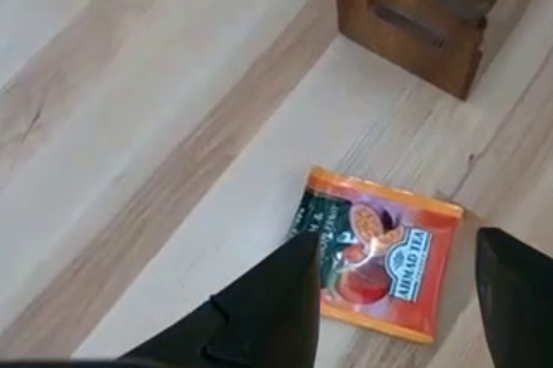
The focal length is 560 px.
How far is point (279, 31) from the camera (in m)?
0.301
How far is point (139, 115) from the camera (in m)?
0.287
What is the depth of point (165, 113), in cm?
28.7
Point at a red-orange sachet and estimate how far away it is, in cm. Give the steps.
Pixel: (379, 255)
Edge pixels: (351, 323), (388, 187)
Span in the image = √((388 - 351)² + (323 - 187)²) = 141 px
True span ≈ 6.4 cm
Distance = focal length × true span / span in the image = 560 × 6.4 / 141 = 25.4 cm
